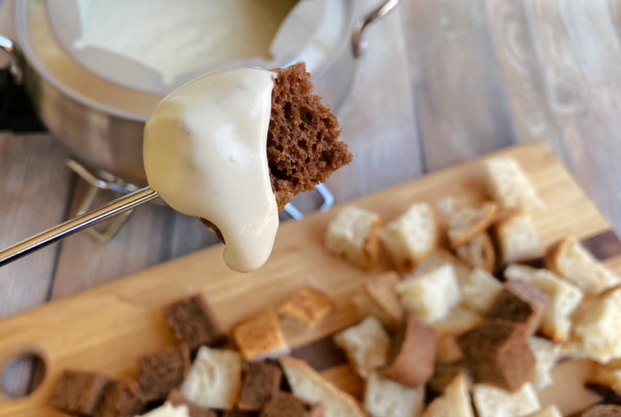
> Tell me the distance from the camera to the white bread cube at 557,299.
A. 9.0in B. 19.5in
A.
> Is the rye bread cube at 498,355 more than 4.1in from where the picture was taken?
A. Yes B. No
A.
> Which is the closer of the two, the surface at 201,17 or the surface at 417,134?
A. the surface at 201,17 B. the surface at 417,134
A.
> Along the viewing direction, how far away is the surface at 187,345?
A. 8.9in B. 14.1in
A.
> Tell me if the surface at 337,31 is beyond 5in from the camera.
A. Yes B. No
A.
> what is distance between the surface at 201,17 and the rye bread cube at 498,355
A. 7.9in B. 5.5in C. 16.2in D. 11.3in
B.
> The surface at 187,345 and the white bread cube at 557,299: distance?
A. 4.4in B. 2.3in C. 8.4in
A.
